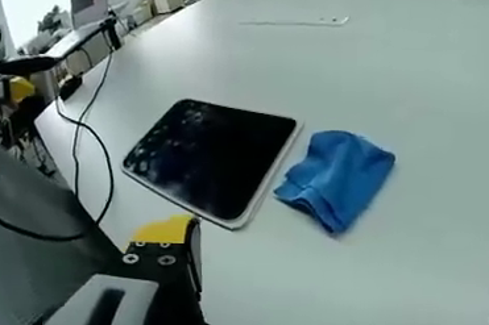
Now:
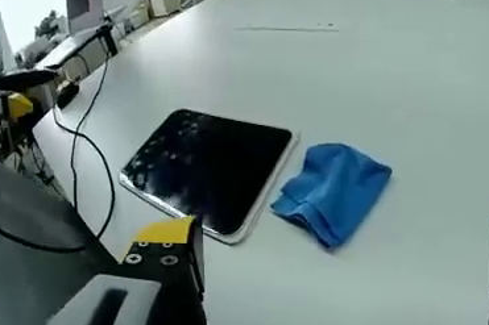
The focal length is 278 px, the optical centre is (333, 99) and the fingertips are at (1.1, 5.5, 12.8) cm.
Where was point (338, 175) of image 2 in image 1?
[342, 162]
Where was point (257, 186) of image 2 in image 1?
[260, 173]
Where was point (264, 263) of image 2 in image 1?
[267, 249]
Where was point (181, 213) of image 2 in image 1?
[182, 201]
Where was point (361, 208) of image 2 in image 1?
[365, 194]
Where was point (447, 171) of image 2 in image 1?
[450, 161]
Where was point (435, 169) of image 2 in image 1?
[438, 158]
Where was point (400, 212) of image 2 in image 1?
[403, 199]
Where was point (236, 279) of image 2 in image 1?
[238, 265]
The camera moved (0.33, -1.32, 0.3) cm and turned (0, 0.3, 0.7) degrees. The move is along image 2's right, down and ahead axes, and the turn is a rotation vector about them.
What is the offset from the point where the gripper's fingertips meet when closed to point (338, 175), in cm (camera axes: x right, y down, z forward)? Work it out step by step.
In image 1: (342, 162)
Lens distortion: too large to triangulate
Depth by eye ~ 26.3 cm
Right of the camera ~ 0.5 cm
Down from the camera ~ 7.4 cm
Offset = (right, down, depth) - fingertips = (0.5, 7.4, 26.3) - (1.1, 5.5, 12.8) = (-0.6, 1.9, 13.5) cm
Between the fingers? no
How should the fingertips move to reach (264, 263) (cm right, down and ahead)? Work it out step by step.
In image 1: (267, 249)
Lens distortion: too large to triangulate
Depth by eye ~ 21.3 cm
Right of the camera ~ -6.2 cm
Down from the camera ~ 14.8 cm
Offset = (right, down, depth) - fingertips = (-6.2, 14.8, 21.3) - (1.1, 5.5, 12.8) = (-7.3, 9.3, 8.5) cm
Between the fingers? no
